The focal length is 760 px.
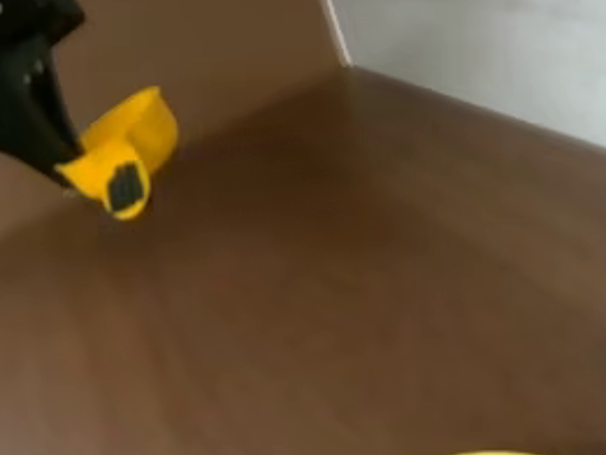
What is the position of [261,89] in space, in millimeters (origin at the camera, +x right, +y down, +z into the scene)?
(-60, -187, 1030)

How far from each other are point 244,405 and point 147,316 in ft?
0.58

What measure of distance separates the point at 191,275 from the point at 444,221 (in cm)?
23.1

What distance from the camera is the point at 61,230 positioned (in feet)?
2.93

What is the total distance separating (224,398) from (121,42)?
569mm

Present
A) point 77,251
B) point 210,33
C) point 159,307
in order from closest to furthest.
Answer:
point 159,307, point 77,251, point 210,33

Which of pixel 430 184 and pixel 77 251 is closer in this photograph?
pixel 430 184

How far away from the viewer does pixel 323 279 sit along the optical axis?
626 millimetres

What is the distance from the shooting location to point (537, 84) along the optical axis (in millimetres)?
712

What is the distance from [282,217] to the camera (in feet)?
2.43

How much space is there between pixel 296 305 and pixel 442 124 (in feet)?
0.98

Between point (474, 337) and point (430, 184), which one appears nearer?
point (474, 337)

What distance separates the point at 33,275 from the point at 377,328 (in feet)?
1.43

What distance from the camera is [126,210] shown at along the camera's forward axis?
0.37 meters

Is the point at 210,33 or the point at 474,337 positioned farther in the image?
the point at 210,33

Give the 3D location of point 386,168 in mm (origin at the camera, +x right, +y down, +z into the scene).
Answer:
(78, -58, 760)

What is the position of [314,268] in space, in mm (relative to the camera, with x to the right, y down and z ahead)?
(7, 35, 644)

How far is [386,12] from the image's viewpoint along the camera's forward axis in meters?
0.90

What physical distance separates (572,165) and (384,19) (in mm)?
342

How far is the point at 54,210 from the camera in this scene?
95.3 centimetres

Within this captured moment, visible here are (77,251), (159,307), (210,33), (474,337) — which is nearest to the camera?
(474,337)

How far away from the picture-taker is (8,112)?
0.35 meters

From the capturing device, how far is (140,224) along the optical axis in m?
0.83
